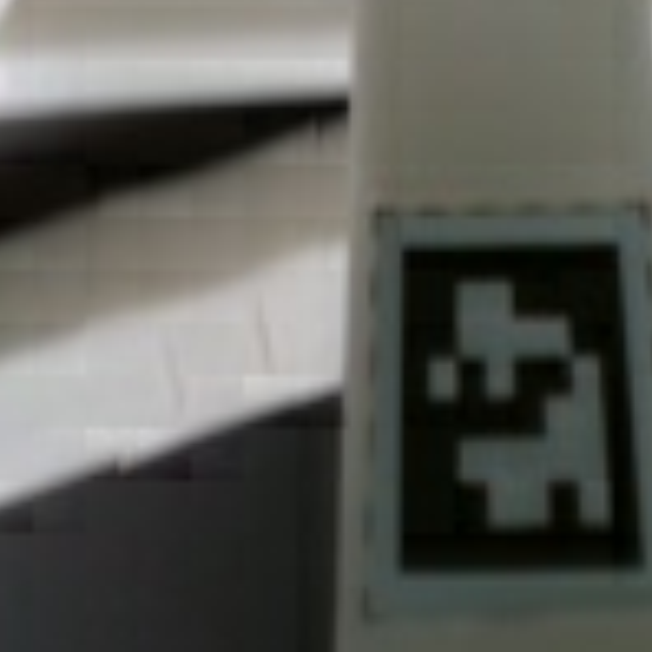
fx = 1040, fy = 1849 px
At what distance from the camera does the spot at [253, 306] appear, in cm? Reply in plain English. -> Looking through the camera, the spot at [253, 306] is about 22.3 cm away.
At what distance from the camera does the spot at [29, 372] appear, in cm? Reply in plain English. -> Looking through the camera, the spot at [29, 372] is about 22.6 cm away.
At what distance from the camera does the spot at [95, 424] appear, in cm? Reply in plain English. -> Looking through the camera, the spot at [95, 424] is about 23.0 cm away.
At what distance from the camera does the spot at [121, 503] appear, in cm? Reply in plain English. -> Looking through the camera, the spot at [121, 503] is about 28.0 cm away.
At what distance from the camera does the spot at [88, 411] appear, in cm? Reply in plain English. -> Looking through the camera, the spot at [88, 411] is about 22.9 cm away.
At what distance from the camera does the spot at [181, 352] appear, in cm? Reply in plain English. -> Looking through the camera, the spot at [181, 352] is about 22.6 cm away.
